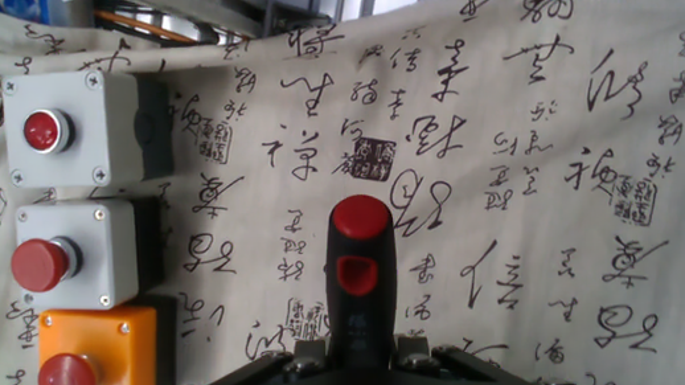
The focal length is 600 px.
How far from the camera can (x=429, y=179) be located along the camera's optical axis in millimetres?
418

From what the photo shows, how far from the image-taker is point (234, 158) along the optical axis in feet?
1.491

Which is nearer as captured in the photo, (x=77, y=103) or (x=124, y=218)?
(x=77, y=103)

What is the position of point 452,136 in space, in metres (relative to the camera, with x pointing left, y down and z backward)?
(-0.077, -0.039, -0.413)

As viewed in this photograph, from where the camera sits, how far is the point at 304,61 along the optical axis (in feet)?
1.442

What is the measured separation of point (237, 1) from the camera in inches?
14.27

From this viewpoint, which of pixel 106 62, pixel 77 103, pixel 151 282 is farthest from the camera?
pixel 151 282

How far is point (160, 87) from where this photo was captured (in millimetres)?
456

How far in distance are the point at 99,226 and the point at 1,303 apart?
0.531ft

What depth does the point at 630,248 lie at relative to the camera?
40.1 cm

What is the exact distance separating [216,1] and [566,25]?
229 millimetres

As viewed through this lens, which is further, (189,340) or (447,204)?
(189,340)

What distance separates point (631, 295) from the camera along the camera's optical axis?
0.404 metres

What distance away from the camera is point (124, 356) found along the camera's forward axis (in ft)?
1.392

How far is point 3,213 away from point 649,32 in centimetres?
50.5

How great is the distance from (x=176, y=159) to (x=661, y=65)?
35.4cm

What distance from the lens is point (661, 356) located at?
15.87 inches

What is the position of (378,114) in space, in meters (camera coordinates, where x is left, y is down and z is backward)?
(-0.026, -0.057, -0.431)

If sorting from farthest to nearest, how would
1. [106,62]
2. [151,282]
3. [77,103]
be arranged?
1. [151,282]
2. [106,62]
3. [77,103]

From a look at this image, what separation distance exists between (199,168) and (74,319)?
0.445ft

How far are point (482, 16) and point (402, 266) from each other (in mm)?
184

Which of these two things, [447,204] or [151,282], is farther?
[151,282]

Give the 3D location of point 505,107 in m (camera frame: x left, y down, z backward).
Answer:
(-0.113, -0.058, -0.407)
